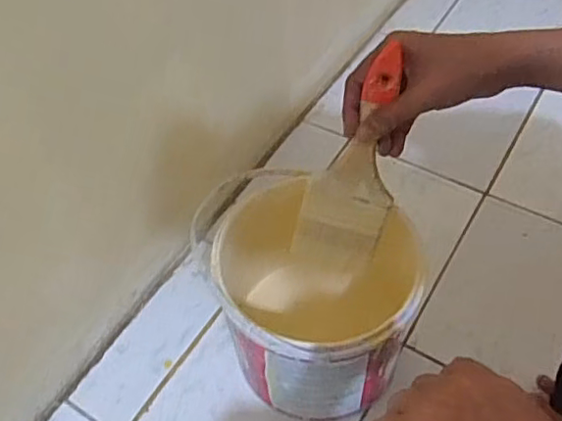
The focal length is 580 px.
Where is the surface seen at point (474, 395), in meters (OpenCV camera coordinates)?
(0.084, 0.080, 0.256)

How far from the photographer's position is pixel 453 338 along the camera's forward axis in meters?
0.645

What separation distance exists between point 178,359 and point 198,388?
0.043 meters

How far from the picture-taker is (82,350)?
2.155 ft

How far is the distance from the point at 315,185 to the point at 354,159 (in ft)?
0.139

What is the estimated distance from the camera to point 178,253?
0.721 m

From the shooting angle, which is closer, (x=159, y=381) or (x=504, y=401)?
(x=504, y=401)

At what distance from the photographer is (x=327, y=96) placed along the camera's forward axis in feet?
2.942

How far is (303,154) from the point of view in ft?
2.761

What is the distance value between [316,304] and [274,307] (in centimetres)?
4.7

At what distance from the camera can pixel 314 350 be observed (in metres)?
0.457

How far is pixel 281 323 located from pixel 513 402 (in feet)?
1.339

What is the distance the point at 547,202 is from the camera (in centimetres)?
75.4

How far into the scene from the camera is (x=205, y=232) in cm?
74.8

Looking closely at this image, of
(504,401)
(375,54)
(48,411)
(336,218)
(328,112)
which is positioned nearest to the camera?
(504,401)

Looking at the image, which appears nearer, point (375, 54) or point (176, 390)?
point (375, 54)

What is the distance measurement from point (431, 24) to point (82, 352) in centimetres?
77.3

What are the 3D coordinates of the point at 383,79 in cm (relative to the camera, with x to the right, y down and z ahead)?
(7.8, -9.9, 44.3)

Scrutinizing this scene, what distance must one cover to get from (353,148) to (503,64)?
0.411 feet

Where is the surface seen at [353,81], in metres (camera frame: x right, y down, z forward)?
(0.056, -0.101, 0.457)

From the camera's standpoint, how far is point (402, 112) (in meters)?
0.437

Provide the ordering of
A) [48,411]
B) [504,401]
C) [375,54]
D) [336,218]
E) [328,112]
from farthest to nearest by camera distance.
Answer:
[328,112]
[48,411]
[336,218]
[375,54]
[504,401]

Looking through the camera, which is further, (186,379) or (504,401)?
(186,379)
